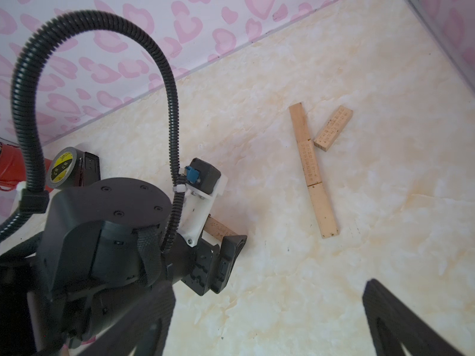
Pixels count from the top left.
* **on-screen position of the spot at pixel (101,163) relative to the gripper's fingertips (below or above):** Above
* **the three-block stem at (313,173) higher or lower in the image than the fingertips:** Higher
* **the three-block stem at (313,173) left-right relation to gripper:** Right
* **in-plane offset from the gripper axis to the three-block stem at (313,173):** Right 76 mm, then down 47 mm
